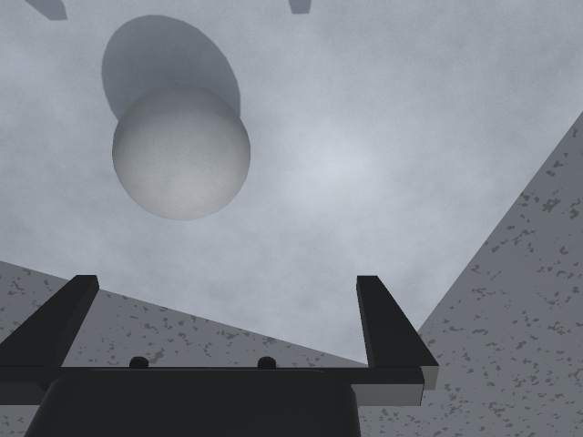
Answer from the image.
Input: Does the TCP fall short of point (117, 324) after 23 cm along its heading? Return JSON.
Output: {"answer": false}
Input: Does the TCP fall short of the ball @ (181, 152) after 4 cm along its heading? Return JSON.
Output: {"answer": true}
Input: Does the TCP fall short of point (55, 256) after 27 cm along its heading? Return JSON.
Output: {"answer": false}
